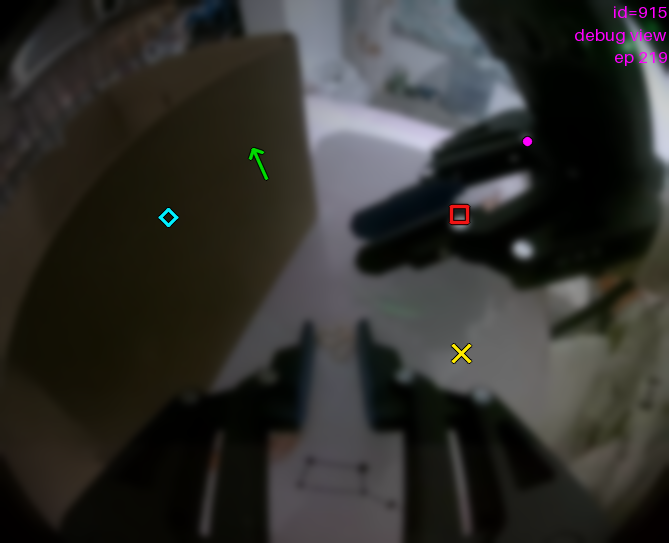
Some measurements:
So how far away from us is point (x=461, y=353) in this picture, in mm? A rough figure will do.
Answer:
124 millimeters.
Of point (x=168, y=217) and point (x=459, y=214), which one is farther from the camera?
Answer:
Point (x=459, y=214).
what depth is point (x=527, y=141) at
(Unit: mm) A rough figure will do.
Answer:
91 millimeters.
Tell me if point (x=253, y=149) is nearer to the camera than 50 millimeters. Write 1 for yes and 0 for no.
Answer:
0
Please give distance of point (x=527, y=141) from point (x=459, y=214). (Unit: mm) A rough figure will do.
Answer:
65 millimeters.
